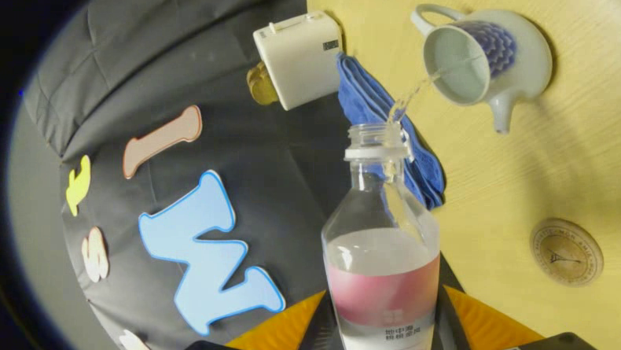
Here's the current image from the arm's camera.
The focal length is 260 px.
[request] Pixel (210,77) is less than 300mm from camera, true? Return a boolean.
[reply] False
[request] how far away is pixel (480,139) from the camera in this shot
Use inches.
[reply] 9.3
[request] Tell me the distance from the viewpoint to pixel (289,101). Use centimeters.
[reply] 54.9
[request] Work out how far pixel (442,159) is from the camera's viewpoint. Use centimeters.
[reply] 32.9
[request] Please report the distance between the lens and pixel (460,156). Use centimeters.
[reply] 28.7
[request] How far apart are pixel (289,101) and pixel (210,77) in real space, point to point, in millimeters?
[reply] 214
